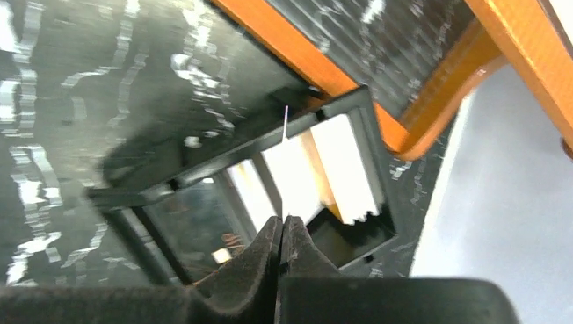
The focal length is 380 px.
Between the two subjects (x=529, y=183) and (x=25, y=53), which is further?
(x=529, y=183)

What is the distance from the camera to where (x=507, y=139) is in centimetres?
34.0

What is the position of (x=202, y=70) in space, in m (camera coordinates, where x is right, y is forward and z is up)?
(-0.057, 0.266, 0.062)

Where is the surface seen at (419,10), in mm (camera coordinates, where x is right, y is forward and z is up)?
(106, 302, 120)

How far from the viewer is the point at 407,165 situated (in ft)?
1.14

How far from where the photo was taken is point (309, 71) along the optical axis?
0.27 meters

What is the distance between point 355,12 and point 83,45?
18.6cm

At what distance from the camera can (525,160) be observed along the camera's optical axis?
0.32 metres

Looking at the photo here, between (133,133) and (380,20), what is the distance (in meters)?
0.20

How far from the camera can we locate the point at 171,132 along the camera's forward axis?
0.27 meters

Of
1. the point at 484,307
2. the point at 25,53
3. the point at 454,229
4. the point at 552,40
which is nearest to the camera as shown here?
the point at 484,307

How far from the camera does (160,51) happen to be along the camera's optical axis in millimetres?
254

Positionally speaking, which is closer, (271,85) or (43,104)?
(43,104)

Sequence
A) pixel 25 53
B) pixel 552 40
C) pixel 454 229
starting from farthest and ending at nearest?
pixel 454 229 → pixel 25 53 → pixel 552 40

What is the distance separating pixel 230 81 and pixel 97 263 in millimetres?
167

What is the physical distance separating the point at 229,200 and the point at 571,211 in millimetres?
259

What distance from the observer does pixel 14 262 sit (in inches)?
10.45

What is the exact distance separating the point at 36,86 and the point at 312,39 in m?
0.18

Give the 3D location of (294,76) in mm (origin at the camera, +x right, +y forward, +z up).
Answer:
(7, 288, 63)

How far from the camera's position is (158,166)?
0.804 ft

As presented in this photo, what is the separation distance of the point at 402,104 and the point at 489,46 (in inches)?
3.07

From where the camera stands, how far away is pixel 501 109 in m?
0.35
